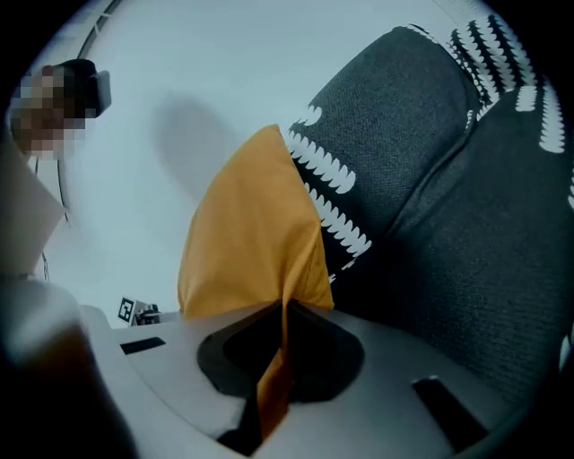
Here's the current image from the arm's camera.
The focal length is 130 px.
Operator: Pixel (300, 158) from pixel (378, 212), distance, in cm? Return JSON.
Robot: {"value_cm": 18.9}
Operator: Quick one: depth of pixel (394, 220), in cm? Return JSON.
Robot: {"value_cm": 22.1}
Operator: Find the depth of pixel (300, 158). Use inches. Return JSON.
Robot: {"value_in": 10.2}
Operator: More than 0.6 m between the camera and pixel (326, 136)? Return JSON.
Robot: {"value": false}
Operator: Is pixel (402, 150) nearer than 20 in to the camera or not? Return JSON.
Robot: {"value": true}
